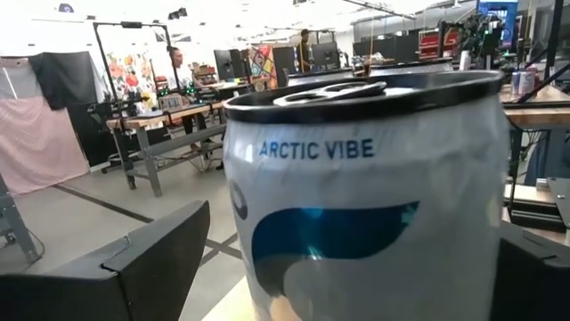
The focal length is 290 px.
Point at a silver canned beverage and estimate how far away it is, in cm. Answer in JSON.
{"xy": [357, 178], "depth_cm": 5.5}
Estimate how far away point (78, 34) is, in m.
3.767
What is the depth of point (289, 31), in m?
5.269
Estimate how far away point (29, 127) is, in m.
3.411
